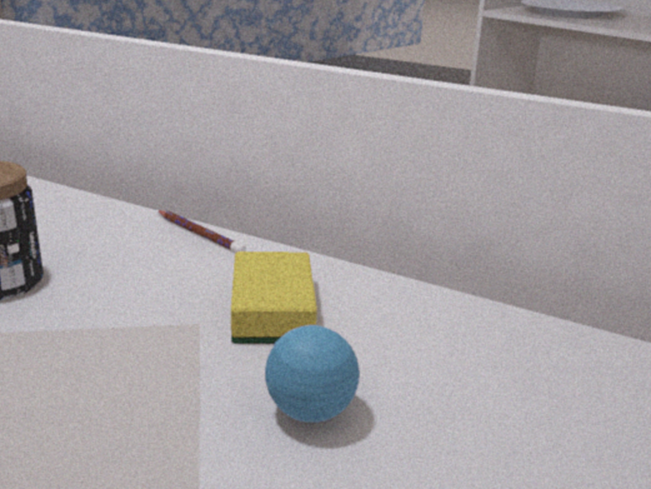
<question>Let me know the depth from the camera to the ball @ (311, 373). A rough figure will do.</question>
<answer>The distance between the lens and the ball @ (311, 373) is 48 cm.</answer>
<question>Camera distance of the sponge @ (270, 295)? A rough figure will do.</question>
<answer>The camera depth at the sponge @ (270, 295) is 61 cm.</answer>
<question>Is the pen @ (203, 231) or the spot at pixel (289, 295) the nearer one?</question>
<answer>Measured from the camera, the closer of the pen @ (203, 231) and the spot at pixel (289, 295) is the spot at pixel (289, 295).</answer>
